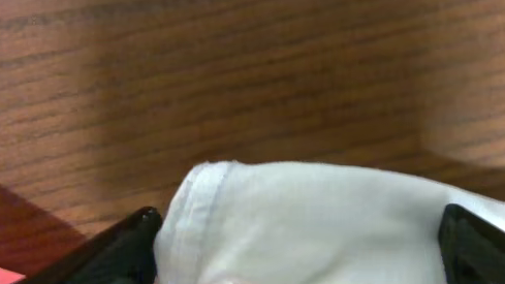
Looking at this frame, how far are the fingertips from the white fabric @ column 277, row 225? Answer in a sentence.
The gap from the gripper tips to the white fabric @ column 277, row 225 is around 0.5cm.
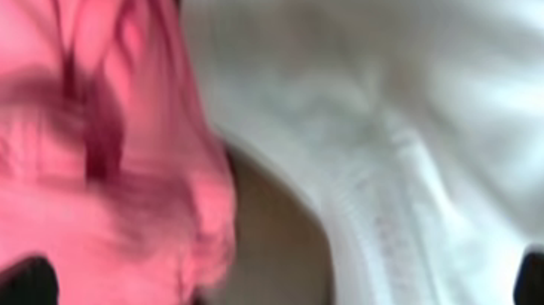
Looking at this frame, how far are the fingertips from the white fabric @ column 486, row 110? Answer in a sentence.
The gap from the gripper tips to the white fabric @ column 486, row 110 is around 15.2cm.
